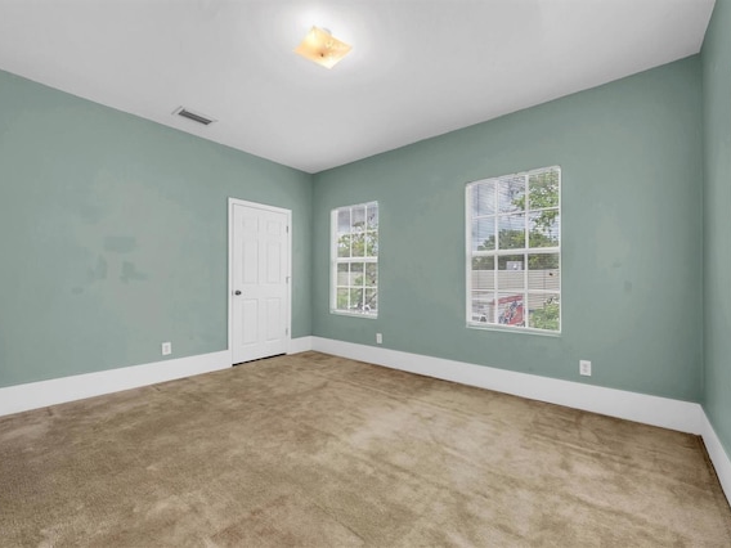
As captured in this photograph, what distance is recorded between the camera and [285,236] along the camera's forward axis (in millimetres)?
5066

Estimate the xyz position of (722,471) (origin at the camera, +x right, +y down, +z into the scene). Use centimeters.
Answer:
(195, 108, 180)

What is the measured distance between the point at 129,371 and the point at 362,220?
328cm

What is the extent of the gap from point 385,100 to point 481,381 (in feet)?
9.74

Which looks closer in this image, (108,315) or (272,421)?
(272,421)

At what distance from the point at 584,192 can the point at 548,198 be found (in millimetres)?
325

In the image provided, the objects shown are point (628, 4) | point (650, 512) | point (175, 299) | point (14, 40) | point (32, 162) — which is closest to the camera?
point (650, 512)

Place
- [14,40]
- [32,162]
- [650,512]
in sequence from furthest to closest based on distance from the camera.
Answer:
[32,162] → [14,40] → [650,512]

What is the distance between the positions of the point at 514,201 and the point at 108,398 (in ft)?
14.3

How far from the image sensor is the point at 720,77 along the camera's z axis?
1933mm

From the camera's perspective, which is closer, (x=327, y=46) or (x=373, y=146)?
(x=327, y=46)

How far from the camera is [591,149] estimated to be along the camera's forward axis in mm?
2902

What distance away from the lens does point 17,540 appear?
59.1 inches

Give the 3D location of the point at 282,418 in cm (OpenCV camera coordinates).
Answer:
(-67, 118, 278)

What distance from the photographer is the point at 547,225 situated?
3.18m

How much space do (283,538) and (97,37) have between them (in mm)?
3348

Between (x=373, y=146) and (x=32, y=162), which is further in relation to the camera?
(x=373, y=146)

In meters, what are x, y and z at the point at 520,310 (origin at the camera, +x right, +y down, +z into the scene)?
(1.55, 0.37, 3.35)

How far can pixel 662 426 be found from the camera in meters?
2.53

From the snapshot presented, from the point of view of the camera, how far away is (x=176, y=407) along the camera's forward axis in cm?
305

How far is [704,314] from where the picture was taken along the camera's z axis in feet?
7.75

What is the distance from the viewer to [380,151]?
451 centimetres

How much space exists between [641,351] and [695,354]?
315 mm
